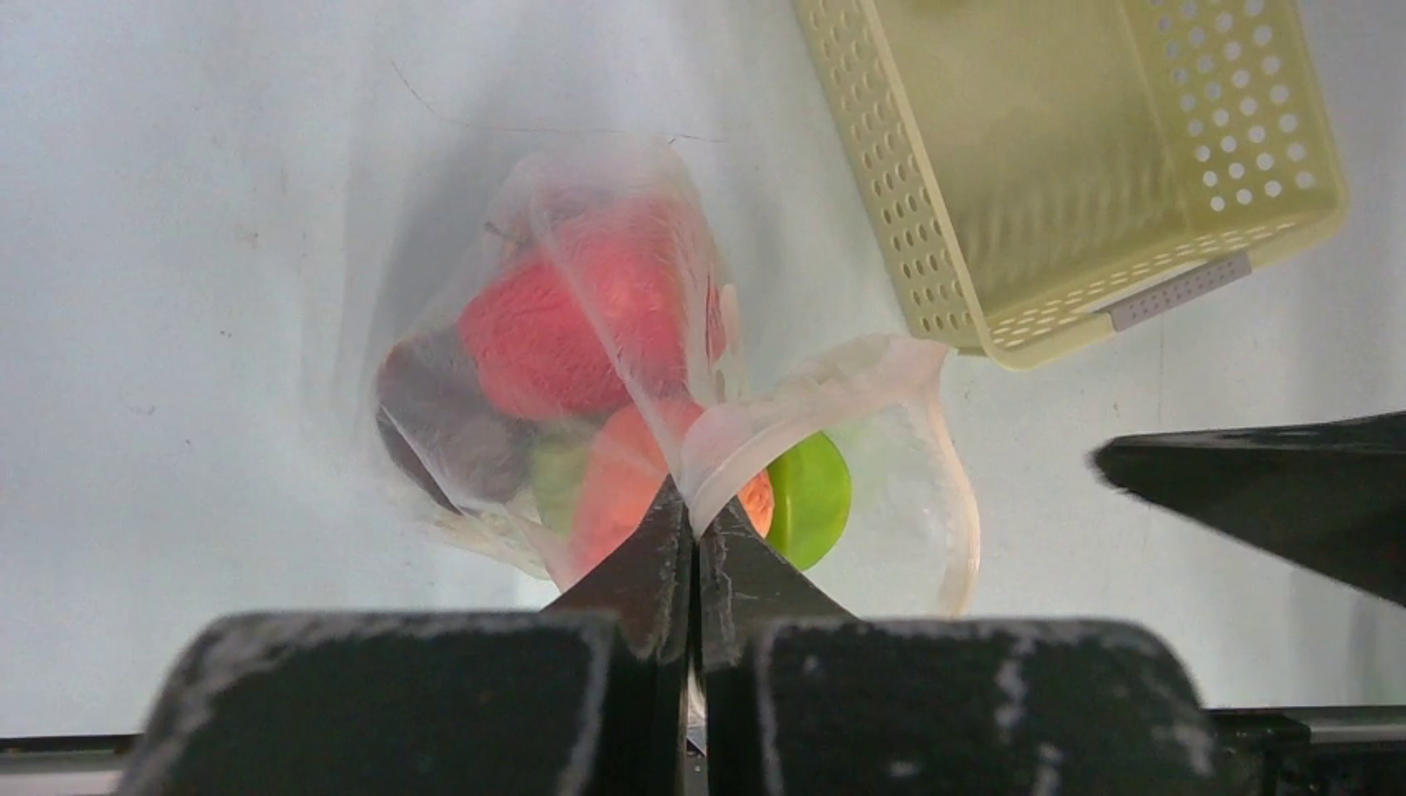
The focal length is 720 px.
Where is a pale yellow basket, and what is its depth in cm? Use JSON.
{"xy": [1086, 136], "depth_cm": 41.1}
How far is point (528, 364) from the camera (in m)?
0.245
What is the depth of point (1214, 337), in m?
0.436
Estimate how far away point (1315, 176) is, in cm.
35.3
